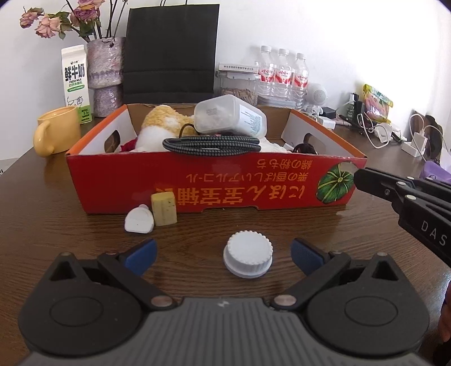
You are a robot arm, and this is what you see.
Which way must the camera pan, left or right, for the small white case @ <139, 220> to leave the frame without ever passing the middle? Return JSON.

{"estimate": "right"}

Suppose the robot is aiming for the white ribbed cap @ <248, 258> but is positioned above the yellowish block @ <164, 209> by mistake. To fix this, should it move left or right? Return JSON.

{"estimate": "right"}

